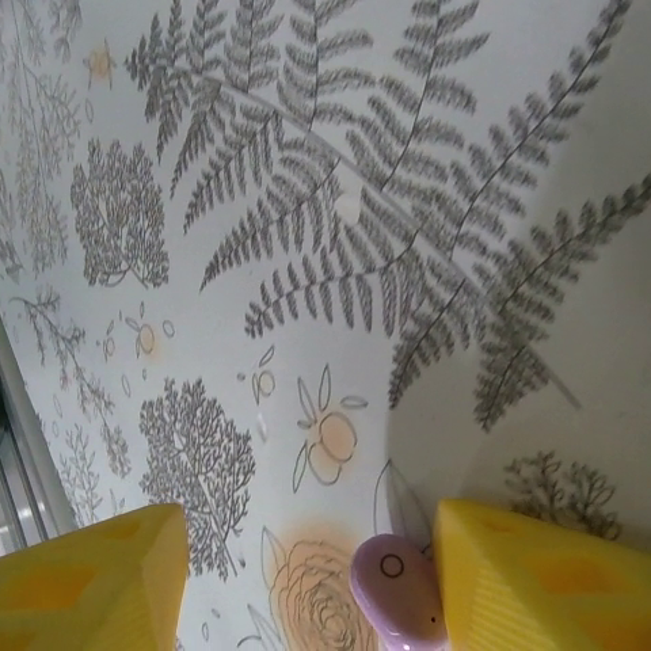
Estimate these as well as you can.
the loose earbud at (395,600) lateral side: Right.
